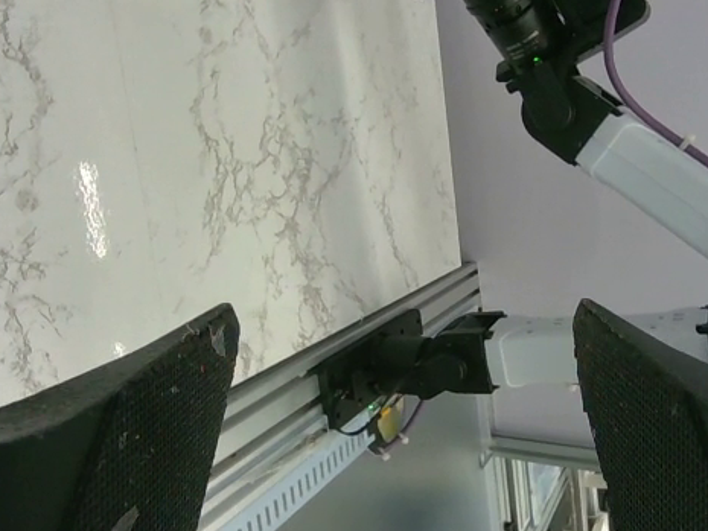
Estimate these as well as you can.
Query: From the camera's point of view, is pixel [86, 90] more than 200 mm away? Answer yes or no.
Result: yes
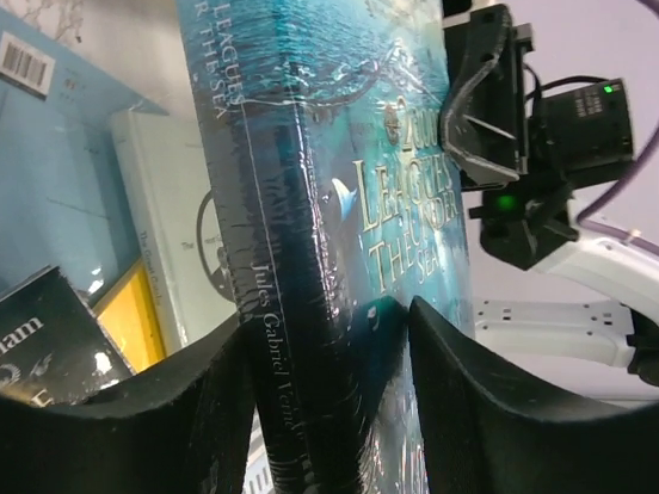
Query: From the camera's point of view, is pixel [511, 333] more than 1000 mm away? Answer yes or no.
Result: no
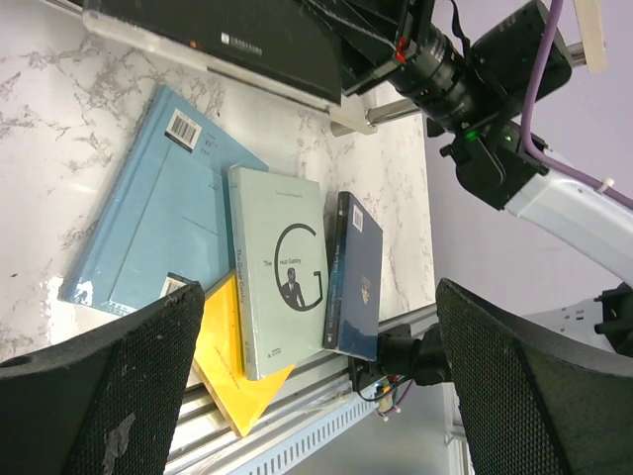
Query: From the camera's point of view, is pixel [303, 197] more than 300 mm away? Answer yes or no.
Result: yes
